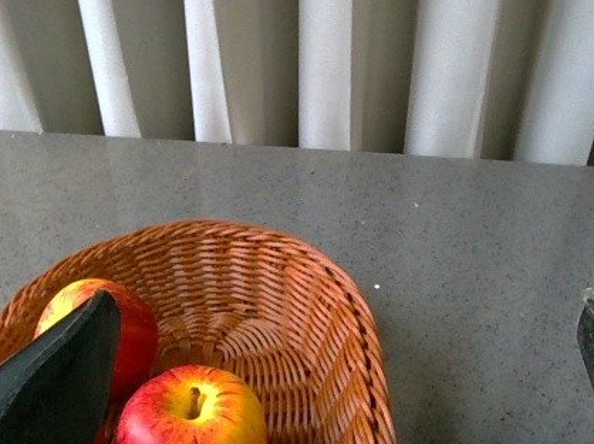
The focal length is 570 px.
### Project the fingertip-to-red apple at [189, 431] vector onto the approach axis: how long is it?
93 mm.

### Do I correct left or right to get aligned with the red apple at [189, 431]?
Left.

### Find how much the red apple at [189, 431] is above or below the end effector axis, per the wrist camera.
156 mm down.

